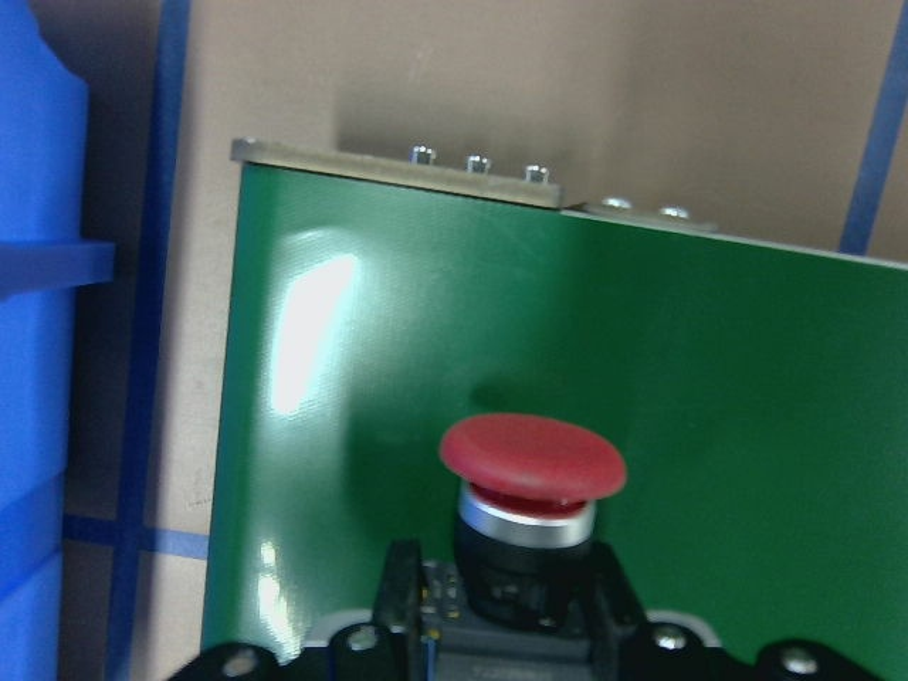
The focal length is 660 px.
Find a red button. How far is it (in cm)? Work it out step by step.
Location: (515, 454)
Opposite edges: (441, 442), (624, 473)
Size in the image = sqrt((624 - 441)^2 + (473 - 442)^2) = 186 px
Physical size ≈ 4.1 cm
Depth = focal length * physical size / size in the image = 660 * 4.1 / 186 = 14.5 cm
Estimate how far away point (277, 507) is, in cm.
17.3
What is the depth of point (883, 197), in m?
0.226
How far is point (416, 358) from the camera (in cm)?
16.6
